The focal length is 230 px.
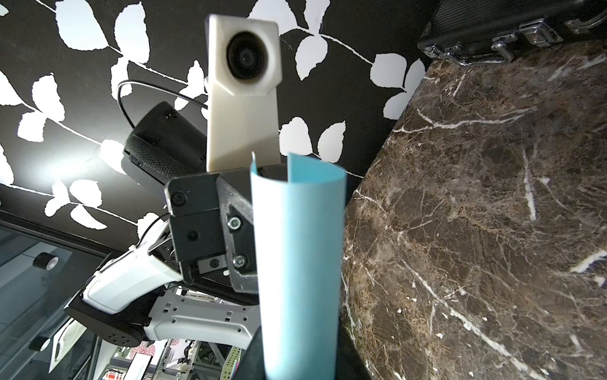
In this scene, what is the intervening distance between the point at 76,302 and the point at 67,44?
50.9cm

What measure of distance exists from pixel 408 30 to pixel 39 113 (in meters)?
0.871

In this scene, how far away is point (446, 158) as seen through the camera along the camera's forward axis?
0.376 meters

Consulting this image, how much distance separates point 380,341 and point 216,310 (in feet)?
0.875

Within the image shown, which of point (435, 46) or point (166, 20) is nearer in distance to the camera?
point (435, 46)

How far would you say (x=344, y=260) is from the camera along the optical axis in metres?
0.529

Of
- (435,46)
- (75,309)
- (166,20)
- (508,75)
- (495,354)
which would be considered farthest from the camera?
(166,20)

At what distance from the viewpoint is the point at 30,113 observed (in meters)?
0.523

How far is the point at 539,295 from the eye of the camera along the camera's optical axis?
0.212m

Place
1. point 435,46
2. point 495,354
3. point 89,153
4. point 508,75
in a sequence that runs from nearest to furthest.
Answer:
point 495,354 < point 508,75 < point 435,46 < point 89,153

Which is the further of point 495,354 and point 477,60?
point 477,60

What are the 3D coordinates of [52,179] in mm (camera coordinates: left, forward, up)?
(655, 578, 25)

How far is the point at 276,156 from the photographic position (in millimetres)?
141

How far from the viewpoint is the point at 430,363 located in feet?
0.892

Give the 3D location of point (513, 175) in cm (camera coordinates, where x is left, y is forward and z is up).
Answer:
(-24.5, 27.5, 1.5)

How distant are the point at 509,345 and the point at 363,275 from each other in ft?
0.797

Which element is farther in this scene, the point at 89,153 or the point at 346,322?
the point at 89,153

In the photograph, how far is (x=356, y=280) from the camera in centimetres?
46.2

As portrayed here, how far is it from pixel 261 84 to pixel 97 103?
0.636 m

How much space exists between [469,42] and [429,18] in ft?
0.746

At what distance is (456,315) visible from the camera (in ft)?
0.879

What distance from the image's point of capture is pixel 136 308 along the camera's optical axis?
0.337 meters

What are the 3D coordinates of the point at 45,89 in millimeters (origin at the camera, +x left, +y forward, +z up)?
(583, 511, 211)
